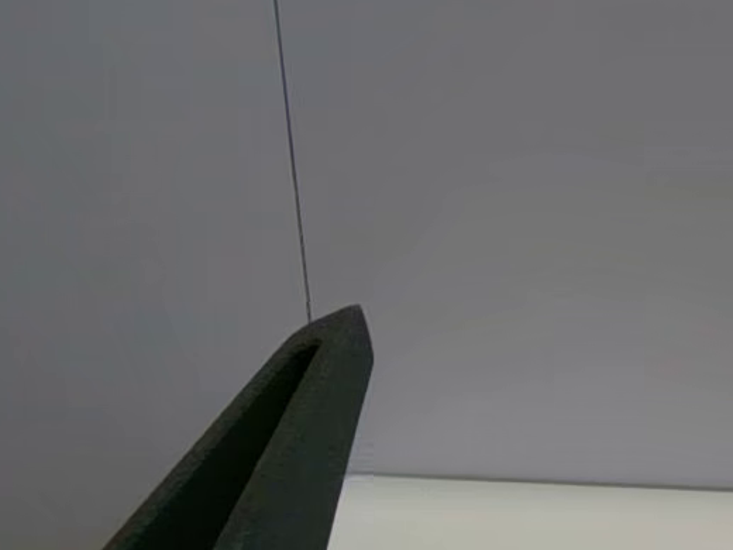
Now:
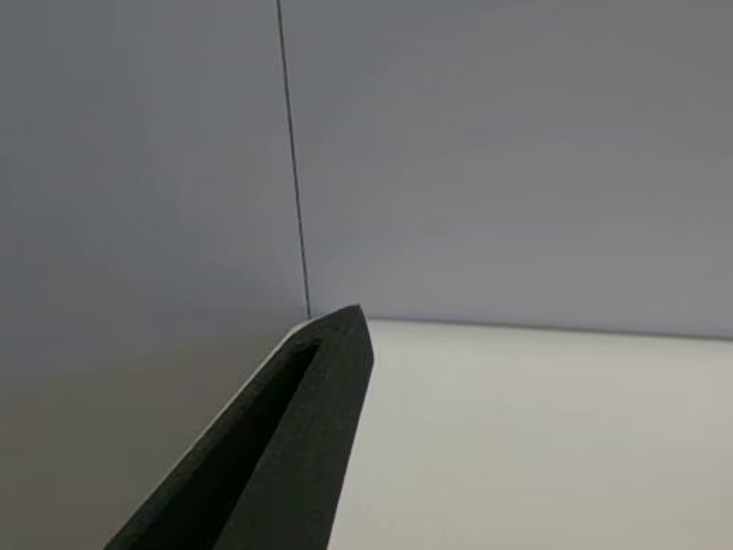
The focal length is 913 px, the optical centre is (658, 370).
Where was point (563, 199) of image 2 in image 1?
[568, 365]
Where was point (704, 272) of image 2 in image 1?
[704, 428]
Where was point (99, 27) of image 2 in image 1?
[129, 222]
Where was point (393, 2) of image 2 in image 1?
[404, 196]
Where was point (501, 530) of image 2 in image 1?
out of view
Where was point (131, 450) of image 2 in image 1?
out of view
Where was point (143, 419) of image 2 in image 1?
out of view
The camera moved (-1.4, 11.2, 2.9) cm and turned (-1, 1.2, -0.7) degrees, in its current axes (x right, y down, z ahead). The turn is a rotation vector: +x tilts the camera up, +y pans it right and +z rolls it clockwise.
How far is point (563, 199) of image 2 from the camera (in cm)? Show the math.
In image 1: (568, 365)
Lens distortion: small
With the camera's turn undone = (568, 365) rotated by (1, -1.2, 0.7) degrees = (549, 348)
Shift in y = 348 − 199 = 149 px
Pixels from centre = 348 − 370 = -22 px
Depth = (focal length × move down − pixels from centre × move ahead) ÷ shift = (913 × 11.2 − (-22) × 2.9) ÷ 149 = (10225.6 − (-63.8)) ÷ 149 = 10289.4 ÷ 149 = 69.1 cm
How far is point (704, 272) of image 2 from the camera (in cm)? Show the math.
In image 1: (704, 428)
Lens distortion: small
With the camera's turn undone = (704, 428) rotated by (1, -1.2, 0.7) degrees = (684, 412)
Shift in y = 412 − 272 = 140 px
Pixels from centre = 412 − 370 = 42 px
Depth = (focal length × move down − pixels from centre × move ahead) ÷ shift = (913 × 11.2 − 42 × 2.9) ÷ 140 = (10225.6 − 121.8) ÷ 140 = 10103.8 ÷ 140 = 72.2 cm
